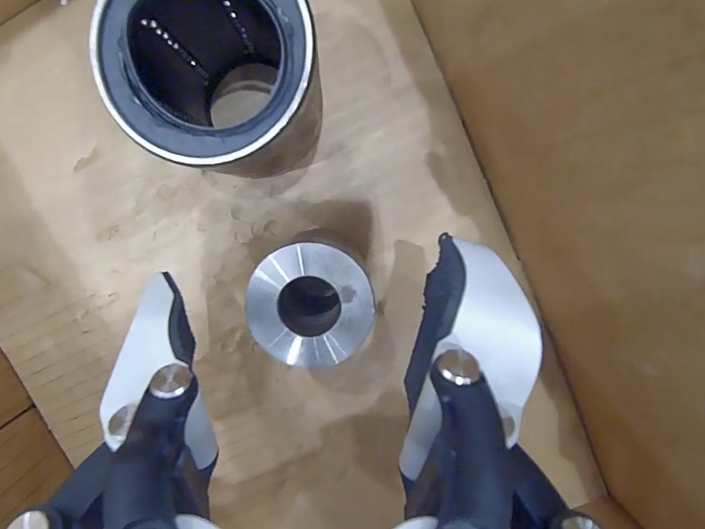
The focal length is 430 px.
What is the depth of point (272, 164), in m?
0.132
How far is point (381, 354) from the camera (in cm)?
17.4
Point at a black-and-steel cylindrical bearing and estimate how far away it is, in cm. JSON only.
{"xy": [202, 19], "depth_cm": 10.9}
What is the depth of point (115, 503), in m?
0.067
